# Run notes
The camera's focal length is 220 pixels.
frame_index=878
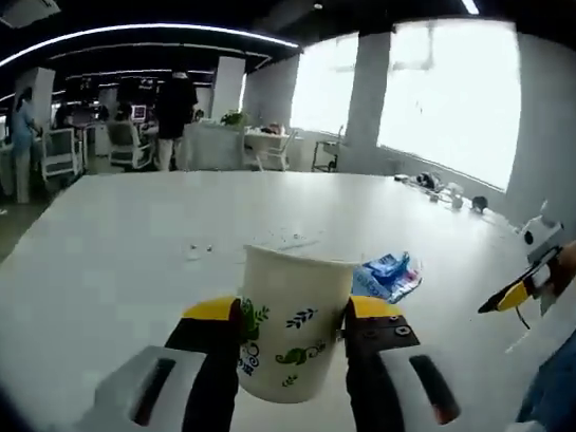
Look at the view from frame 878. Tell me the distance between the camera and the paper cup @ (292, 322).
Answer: 0.09 metres
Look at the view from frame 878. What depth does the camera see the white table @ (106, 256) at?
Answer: 0.31 metres
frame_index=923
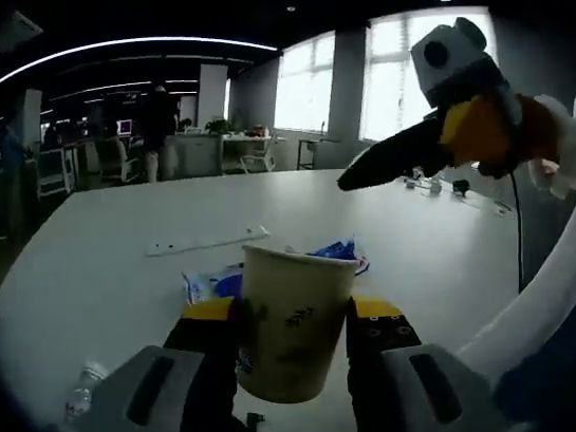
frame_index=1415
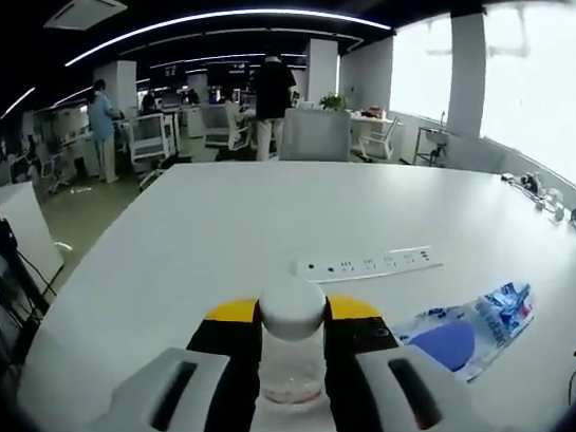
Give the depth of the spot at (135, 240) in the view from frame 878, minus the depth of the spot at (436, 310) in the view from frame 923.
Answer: 0.07 metres
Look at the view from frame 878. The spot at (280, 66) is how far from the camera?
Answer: 4.46 metres
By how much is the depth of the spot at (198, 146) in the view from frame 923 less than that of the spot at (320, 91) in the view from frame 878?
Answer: 1.99 metres
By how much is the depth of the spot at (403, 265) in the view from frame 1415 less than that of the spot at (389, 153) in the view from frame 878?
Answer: 2.10 metres
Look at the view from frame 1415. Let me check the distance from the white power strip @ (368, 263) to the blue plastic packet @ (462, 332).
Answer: 0.21 metres
